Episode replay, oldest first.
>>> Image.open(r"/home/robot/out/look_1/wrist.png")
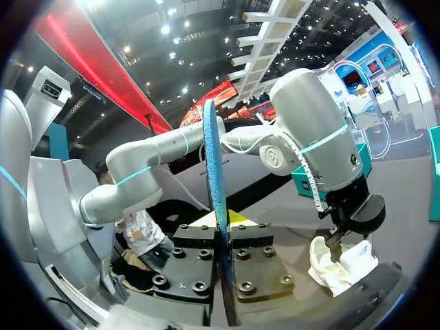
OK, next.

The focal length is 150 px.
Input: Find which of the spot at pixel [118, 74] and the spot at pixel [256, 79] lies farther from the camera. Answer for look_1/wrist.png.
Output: The spot at pixel [256, 79].
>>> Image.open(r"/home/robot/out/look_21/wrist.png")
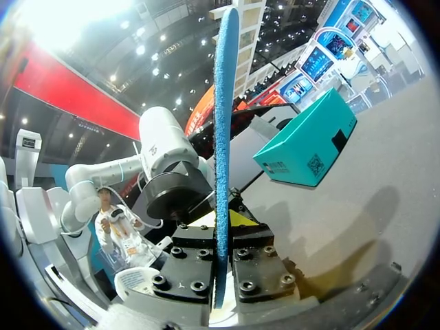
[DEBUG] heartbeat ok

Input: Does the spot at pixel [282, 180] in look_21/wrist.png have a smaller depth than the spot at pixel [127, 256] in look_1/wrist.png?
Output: Yes.
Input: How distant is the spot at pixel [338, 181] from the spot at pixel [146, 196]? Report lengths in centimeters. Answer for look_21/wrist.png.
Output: 34 centimetres.
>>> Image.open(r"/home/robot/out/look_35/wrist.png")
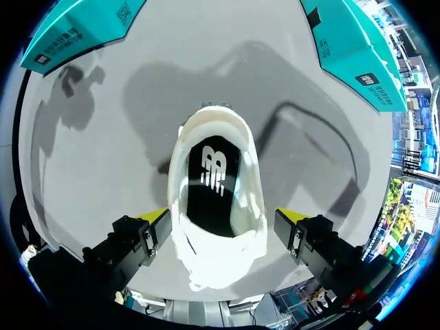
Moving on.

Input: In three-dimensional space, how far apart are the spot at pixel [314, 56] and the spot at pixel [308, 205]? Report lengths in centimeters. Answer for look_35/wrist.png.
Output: 32 centimetres.
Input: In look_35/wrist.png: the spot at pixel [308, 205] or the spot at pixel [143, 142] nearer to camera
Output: The spot at pixel [143, 142].
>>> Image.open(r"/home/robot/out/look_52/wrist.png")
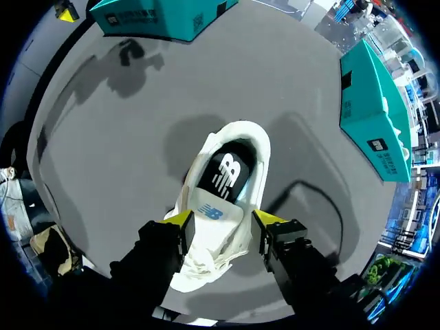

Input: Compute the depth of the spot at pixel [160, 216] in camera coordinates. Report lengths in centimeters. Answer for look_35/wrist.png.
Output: 9 centimetres.
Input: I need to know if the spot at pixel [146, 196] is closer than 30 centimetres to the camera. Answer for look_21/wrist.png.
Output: Yes.
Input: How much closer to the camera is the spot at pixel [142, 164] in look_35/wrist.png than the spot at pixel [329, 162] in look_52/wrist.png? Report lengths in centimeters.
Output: 6 centimetres.
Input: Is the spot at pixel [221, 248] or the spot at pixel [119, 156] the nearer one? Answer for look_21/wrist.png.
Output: The spot at pixel [221, 248].
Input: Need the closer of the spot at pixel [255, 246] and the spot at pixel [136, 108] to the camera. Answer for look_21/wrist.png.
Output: The spot at pixel [255, 246].
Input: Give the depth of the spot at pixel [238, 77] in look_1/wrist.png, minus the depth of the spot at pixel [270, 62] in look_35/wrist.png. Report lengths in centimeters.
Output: 647 centimetres.
